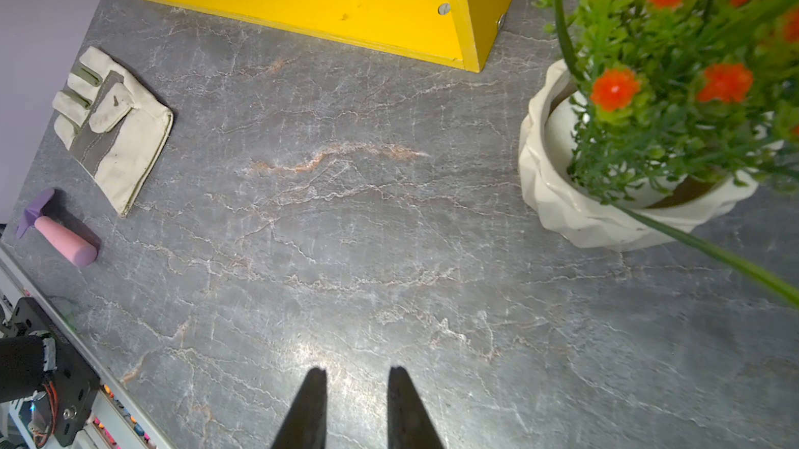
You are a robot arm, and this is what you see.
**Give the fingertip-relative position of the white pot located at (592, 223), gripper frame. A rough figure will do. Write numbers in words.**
Right by four inches, then up by zero inches, then forward by three inches

